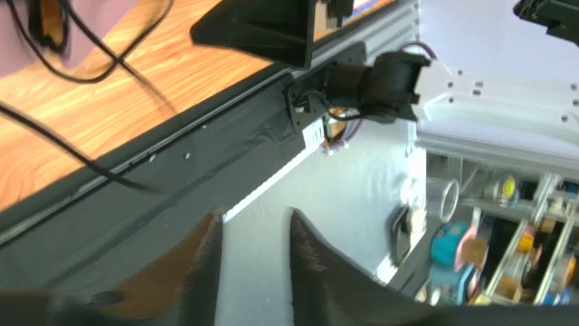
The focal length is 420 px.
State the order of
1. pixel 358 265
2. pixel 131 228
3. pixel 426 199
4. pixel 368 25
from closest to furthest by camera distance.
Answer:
pixel 131 228
pixel 368 25
pixel 358 265
pixel 426 199

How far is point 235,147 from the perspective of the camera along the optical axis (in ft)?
1.68

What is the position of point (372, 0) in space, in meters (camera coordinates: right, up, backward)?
(0.114, 0.224, -0.587)

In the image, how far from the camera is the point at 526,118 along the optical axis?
0.46 meters

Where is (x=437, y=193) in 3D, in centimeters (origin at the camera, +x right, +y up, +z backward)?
(31.5, -6.6, -93.4)

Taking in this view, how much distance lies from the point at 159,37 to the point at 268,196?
0.868 feet

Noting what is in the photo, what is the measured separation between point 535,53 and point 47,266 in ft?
2.56

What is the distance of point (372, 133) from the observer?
0.77 meters

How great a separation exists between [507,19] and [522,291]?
4.10m

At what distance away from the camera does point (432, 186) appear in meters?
0.96

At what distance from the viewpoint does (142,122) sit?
405mm

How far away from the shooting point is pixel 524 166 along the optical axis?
2.701ft

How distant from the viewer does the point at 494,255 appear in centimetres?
426.6

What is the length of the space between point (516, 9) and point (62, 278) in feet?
1.35

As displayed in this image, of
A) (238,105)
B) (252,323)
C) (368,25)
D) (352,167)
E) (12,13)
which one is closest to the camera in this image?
(12,13)

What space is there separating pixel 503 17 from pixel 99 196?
2.307 ft

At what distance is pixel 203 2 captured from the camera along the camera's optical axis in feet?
1.42

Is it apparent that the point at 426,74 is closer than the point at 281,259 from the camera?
Yes

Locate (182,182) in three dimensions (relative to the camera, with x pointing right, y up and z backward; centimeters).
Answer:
(-11.9, -2.2, -45.9)

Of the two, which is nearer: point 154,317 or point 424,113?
point 154,317

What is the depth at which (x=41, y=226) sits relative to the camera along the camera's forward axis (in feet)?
1.14

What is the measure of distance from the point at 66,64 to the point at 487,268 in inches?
178.82

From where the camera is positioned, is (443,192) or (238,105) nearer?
(238,105)
